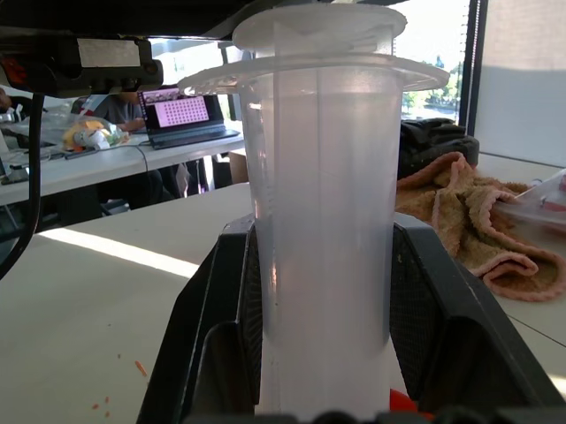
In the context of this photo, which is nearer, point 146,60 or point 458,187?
point 146,60

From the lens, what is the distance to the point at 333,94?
0.222 ft

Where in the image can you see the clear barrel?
[322,221]

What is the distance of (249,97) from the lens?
0.075m

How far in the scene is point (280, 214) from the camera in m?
0.076

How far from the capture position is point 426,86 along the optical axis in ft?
0.260

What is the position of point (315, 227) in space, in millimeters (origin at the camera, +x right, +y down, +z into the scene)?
(8, 3, 74)

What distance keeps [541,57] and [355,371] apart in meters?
0.871

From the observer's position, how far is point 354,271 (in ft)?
0.250

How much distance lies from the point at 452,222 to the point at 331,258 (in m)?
0.351

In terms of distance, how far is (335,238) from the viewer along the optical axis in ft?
0.244

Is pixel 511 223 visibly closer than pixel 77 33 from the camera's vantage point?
No

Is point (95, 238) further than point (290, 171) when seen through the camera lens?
Yes

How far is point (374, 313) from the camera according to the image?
8.1 centimetres

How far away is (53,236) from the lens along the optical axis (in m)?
0.502

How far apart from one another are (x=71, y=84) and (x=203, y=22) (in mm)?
40

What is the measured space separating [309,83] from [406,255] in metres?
0.041

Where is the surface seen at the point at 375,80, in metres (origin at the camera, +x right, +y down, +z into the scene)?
(0.019, -0.026, 0.069)
